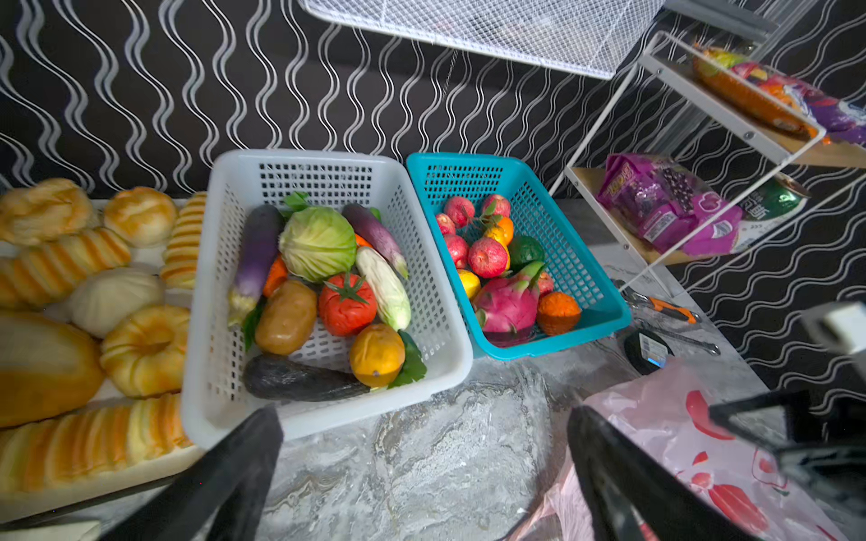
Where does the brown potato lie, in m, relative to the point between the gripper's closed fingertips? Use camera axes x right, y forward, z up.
(-0.158, 0.252, -0.016)

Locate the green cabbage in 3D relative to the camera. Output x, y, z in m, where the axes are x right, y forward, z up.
(-0.136, 0.383, 0.011)

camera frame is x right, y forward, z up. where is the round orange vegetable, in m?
(-0.052, 0.330, -0.103)

